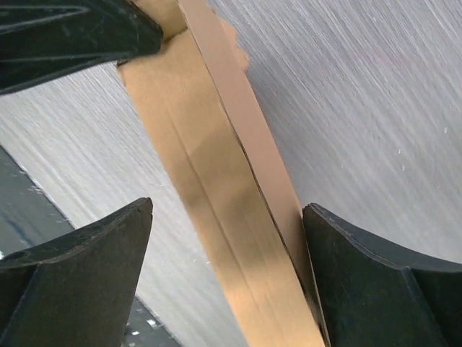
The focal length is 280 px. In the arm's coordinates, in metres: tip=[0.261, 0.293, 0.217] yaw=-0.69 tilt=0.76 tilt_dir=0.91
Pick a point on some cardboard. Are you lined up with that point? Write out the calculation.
Cardboard: at (191, 94)
Where the gripper would land if it went straight down: (227, 204)
Error right in the image ≈ -0.019 m
Error up in the image ≈ 0.059 m
Image right, in the arm's axes = (cos(yaw), sin(yaw)) = (cos(-0.69), sin(-0.69)) = (0.771, -0.637)
Image up, in the arm's axes = (-sin(yaw), cos(yaw)) = (0.637, 0.771)
Move = error right · image right + error up · image up = -0.019 · (0.771, -0.637) + 0.059 · (0.637, 0.771) = (0.023, 0.058) m
New position = tip + move = (0.261, 0.293) + (0.023, 0.058) = (0.284, 0.351) m
Distance to move = √(0.023² + 0.058²) = 0.062 m
Lined up (within 0.02 m)? 0.062 ≥ 0.02, so no
